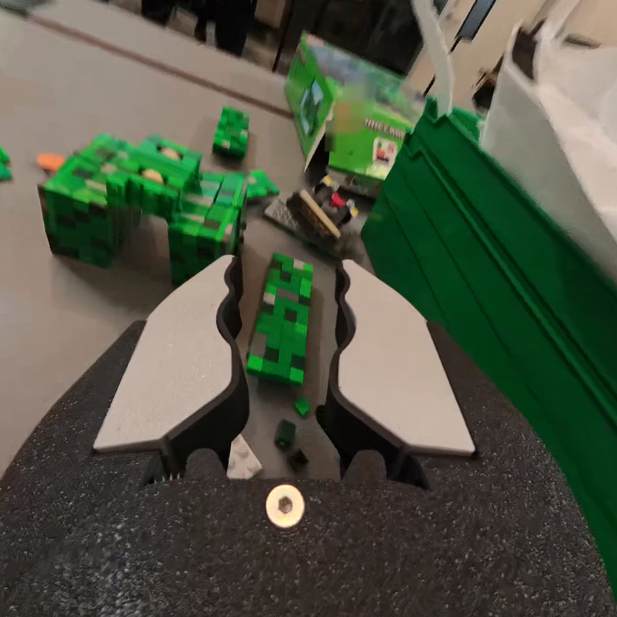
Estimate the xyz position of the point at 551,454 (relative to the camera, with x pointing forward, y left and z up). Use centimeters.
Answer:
(14.6, -10.1, -5.9)

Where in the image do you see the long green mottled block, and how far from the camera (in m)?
(283,318), 0.200 m

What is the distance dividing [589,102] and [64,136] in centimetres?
33.1

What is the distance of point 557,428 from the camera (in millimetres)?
144

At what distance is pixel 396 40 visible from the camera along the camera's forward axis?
318.1 centimetres

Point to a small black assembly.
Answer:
(319, 209)

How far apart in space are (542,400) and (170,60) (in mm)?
547

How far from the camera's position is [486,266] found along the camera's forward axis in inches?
7.06

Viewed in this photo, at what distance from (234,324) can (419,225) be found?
180mm

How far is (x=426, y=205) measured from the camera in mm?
228

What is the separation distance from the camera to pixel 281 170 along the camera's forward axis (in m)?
0.34

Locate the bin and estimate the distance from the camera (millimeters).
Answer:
(504, 275), 168 millimeters

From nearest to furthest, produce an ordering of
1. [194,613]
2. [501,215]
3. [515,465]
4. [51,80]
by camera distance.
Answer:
[194,613] < [515,465] < [501,215] < [51,80]

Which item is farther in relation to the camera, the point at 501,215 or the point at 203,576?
the point at 501,215

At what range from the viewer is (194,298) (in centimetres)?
9.8

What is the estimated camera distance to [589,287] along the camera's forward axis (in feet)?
0.44

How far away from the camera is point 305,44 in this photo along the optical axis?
1.427ft

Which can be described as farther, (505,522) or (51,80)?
(51,80)

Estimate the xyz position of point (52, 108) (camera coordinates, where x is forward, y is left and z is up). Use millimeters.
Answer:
(252, 226, 178)

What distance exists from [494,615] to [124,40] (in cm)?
59.4
